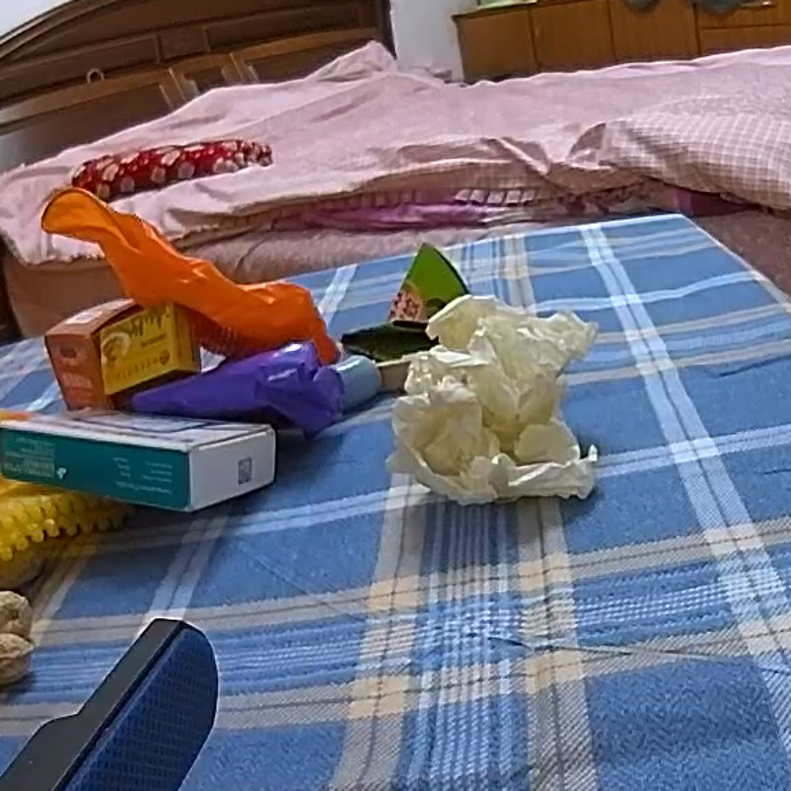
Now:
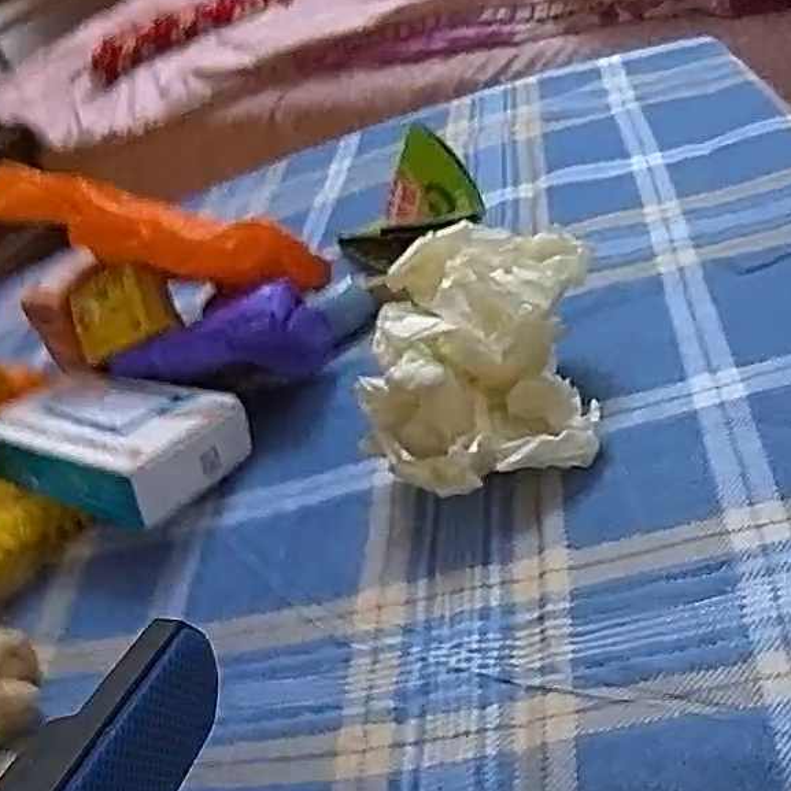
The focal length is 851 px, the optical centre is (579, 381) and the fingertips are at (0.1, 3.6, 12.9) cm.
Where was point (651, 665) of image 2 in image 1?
[647, 631]
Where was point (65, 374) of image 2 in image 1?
[76, 409]
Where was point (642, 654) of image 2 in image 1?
[638, 624]
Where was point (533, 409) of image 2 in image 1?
[538, 452]
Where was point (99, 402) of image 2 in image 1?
[127, 419]
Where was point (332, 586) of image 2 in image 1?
[345, 579]
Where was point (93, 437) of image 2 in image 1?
[135, 432]
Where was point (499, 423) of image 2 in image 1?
[508, 459]
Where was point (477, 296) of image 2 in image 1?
[502, 348]
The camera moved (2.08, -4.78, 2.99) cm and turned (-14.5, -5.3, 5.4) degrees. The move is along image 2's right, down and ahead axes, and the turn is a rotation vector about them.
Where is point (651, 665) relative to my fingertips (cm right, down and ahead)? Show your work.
In image 1: (647, 631)
Lens distortion: small
Without the rotation = (647, 631) rotated by (14.5, 5.3, -5.4) degrees = (736, 400)
Parallax in y = 400 - 665 = -265 px
Pixels from centre = 400 - 381 = 19 px
Depth = (focal length * move down - pixels from centre * move ahead) / parallax = (851 * (-4.78) - 19 * 2.99) / (-265) = (-4067.78 - 56.81) / (-265) = -4124.59 / (-265) = 15.6 cm
Right of the camera ≈ 1.4 cm
Down from the camera ≈ 5.4 cm
From the fingertips = (right, down, depth) - fingertips = (1.4, 5.4, 15.6) - (0.1, 3.6, 12.9) = (1.3, 1.8, 2.7) cm
Between the fingers? no
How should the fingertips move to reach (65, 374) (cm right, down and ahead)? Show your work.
In image 1: (76, 409)
Lens distortion: large, but it has little effect on this depth
Without the rotation = (76, 409) rotated by (14.5, 5.3, -5.4) degrees = (165, 237)
Parallax in y = 237 - 374 = -137 px
Pixels from centre = 237 - 381 = -144 px
Depth = (focal length * move down - pixels from centre * move ahead) / parallax = (851 * (-4.78) - (-144) * 2.99) / (-137) = (-4067.78 - (-430.56)) / (-137) = -3637.22 / (-137) = 26.5 cm
Right of the camera ≈ -18.5 cm
Down from the camera ≈ -0.2 cm
From the fingertips = (right, down, depth) - fingertips = (-18.5, -0.2, 26.5) - (0.1, 3.6, 12.9) = (-18.6, -3.8, 13.6) cm
Between the fingers? no
